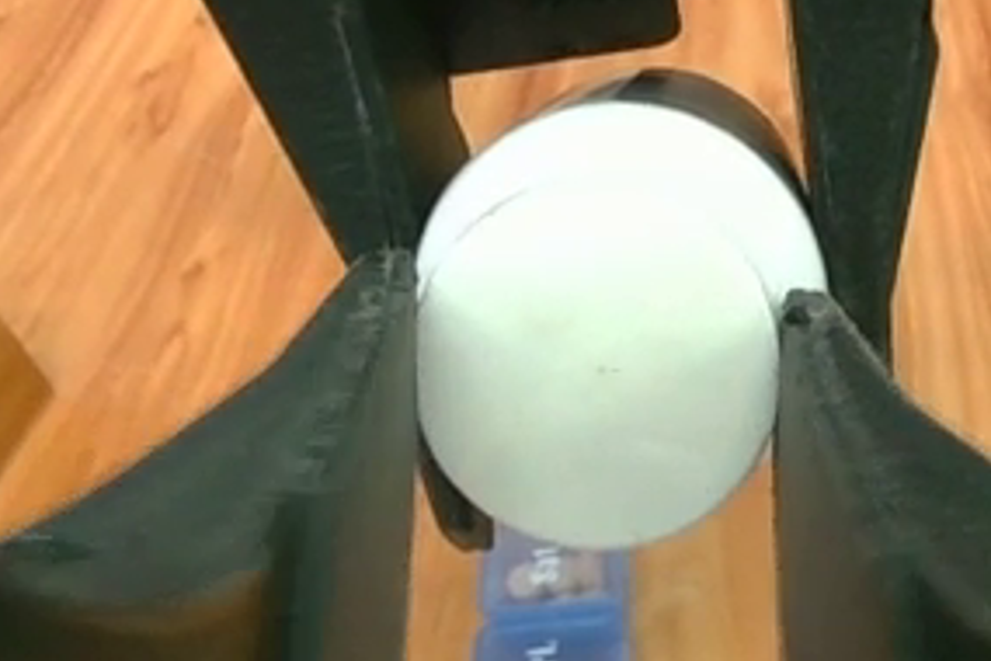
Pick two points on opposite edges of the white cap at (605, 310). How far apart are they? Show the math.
True size ~ 4.9 cm
Edges: (528, 529), (677, 109)
Size in pixels = sqrt((677 - 528)**2 + (529 - 109)**2) = 446 px
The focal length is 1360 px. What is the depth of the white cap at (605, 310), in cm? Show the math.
Distance from the camera = focal length * true size / size in pixels = 1360 * 4.9 / 446 = 14.9 cm
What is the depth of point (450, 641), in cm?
37.3
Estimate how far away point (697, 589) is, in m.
0.369
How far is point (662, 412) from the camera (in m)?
0.137
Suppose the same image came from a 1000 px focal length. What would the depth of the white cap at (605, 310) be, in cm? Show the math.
Distance from the camera = focal length * true size / size in pixels = 1000 * 4.9 / 446 = 11.0 cm
